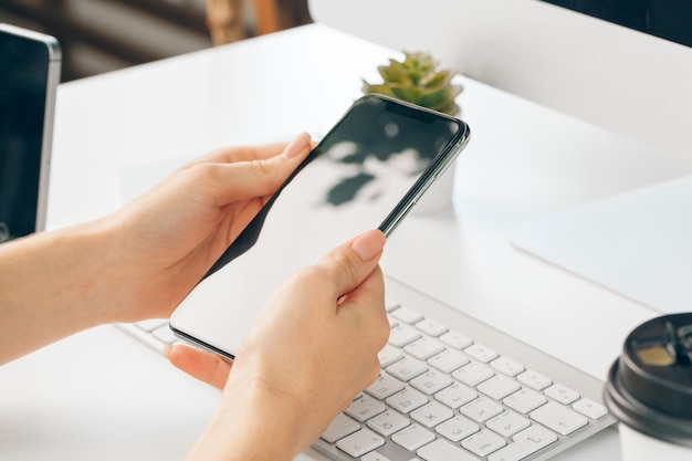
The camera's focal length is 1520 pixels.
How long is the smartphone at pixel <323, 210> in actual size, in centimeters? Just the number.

14.3

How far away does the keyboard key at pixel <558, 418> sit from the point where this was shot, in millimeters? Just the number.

582

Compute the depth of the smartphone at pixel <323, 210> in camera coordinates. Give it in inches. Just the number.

25.1

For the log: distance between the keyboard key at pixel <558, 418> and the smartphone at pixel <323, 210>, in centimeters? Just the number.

13.4

